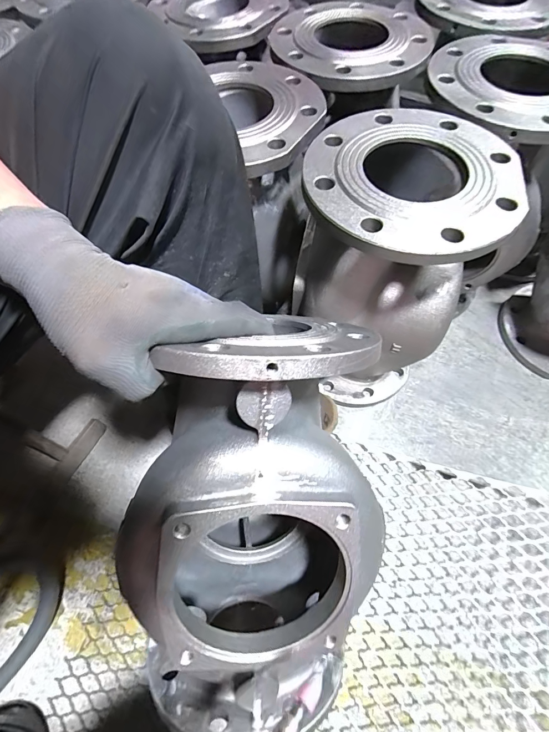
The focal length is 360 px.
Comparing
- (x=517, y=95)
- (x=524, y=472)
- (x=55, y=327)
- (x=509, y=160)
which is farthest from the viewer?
(x=524, y=472)

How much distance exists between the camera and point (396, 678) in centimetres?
44.9

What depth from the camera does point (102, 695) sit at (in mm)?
458

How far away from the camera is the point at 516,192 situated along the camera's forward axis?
1.051ft

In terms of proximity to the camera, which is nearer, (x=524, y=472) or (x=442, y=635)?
(x=442, y=635)

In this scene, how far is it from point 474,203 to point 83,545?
659 millimetres

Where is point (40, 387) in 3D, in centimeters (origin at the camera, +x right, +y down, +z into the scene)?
(-44.2, 4.0, 67.7)

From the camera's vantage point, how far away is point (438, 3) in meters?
0.504

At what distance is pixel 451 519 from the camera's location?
0.515 meters

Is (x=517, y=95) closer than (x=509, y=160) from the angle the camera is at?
No

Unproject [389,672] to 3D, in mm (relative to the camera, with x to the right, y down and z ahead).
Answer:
(145, 388, 452)

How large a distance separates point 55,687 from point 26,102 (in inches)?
25.46

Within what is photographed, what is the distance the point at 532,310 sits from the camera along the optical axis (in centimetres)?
63.5

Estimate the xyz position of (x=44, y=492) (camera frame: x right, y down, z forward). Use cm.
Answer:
(-36.9, 20.4, 57.5)

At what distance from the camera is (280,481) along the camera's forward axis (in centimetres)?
25.9

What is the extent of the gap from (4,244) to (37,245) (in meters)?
0.017

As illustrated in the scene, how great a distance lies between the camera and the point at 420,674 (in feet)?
1.475

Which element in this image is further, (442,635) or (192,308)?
(442,635)

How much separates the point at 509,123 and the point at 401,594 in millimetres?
584

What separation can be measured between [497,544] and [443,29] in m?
0.699

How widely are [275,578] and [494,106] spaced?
560 mm

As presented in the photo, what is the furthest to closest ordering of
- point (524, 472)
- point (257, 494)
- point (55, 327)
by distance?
point (524, 472)
point (257, 494)
point (55, 327)

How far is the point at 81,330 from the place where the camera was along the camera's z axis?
0.684 ft
